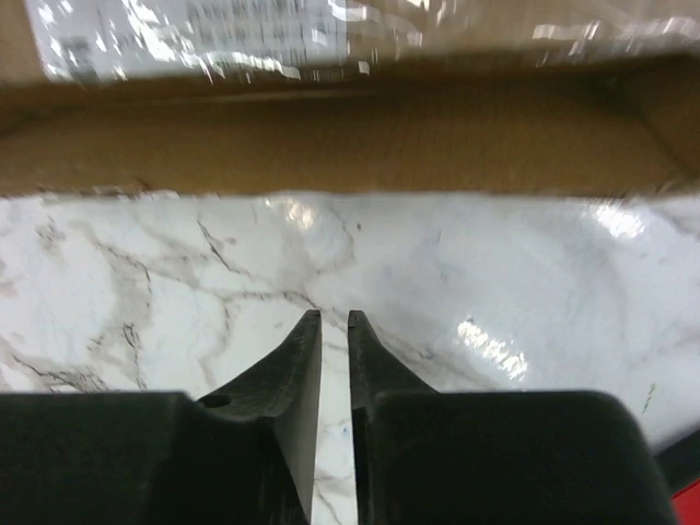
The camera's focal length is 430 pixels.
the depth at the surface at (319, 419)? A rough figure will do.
The surface at (319, 419) has a depth from the camera of 20 cm.
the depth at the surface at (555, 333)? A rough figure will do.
The surface at (555, 333) has a depth from the camera of 17 cm.
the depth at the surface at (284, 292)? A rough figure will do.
The surface at (284, 292) has a depth from the camera of 19 cm.
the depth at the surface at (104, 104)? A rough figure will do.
The surface at (104, 104) has a depth from the camera of 13 cm.
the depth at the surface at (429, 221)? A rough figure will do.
The surface at (429, 221) has a depth from the camera of 17 cm.
